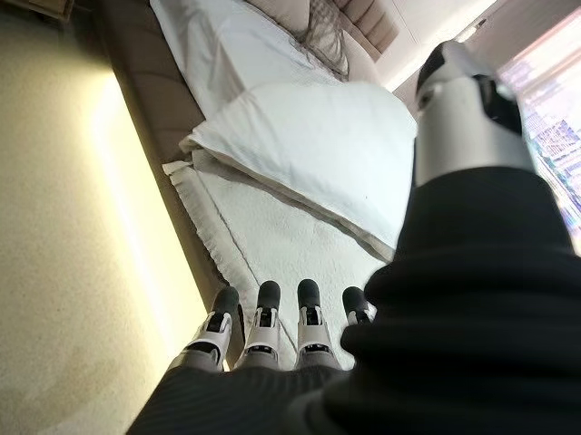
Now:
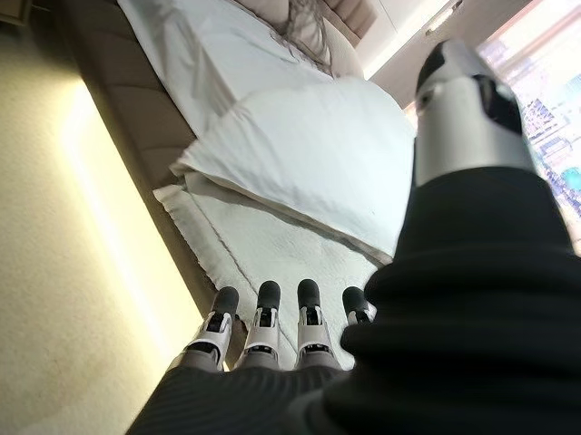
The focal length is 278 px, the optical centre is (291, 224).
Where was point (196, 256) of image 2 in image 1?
[196, 227]
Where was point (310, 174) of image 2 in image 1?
[307, 157]
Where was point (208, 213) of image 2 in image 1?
[210, 188]
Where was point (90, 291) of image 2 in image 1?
[99, 254]
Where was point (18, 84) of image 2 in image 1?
[56, 71]
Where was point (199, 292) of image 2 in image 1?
[196, 261]
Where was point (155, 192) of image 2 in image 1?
[164, 166]
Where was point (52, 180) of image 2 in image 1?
[76, 155]
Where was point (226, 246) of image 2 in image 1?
[224, 218]
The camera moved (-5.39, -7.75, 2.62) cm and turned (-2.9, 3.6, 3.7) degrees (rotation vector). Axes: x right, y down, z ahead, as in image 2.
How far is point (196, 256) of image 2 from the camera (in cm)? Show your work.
Match in image 1: (196, 227)
Lens distortion: small
With the camera's turn undone = (196, 227) rotated by (2.9, -3.6, -3.7) degrees = (176, 220)
Shift in y = 220 - 256 = -36 px
Pixels from centre = 220 - 224 = -4 px
Depth = (focal length × move down - pixels from centre × move ahead) / shift = (278 × (-7.75) - (-4) × 2.62) / (-36) = (-2154.5 - (-10.48)) / (-36) = -2144.02 / (-36) = 59.6 cm
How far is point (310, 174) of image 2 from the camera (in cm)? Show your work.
Match in image 1: (307, 157)
Lens distortion: small
With the camera's turn undone = (307, 157) rotated by (2.9, -3.6, -3.7) degrees = (285, 142)
Shift in y = 142 - 174 = -32 px
Pixels from centre = 142 - 224 = -82 px
Depth = (focal length × move down - pixels from centre × move ahead) / shift = (278 × (-7.75) - (-82) × 2.62) / (-32) = (-2154.5 - (-214.84)) / (-32) = -1939.66 / (-32) = 60.6 cm
